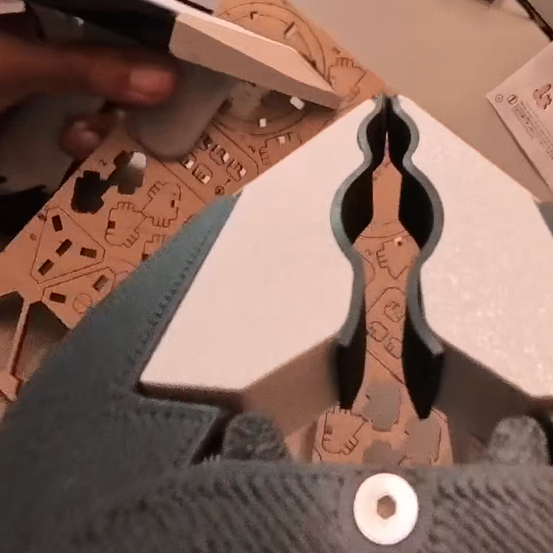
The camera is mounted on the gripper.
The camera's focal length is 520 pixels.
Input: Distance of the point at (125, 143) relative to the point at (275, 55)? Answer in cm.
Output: Approx. 7.2 cm
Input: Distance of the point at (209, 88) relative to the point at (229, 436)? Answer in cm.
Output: Approx. 15.9 cm
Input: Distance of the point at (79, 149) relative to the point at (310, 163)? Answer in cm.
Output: Approx. 15.1 cm
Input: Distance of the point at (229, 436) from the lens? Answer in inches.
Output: Approx. 2.7 in
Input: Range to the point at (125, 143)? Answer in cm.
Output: Approx. 21.8 cm
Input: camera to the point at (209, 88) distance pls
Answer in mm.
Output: Approx. 197 mm
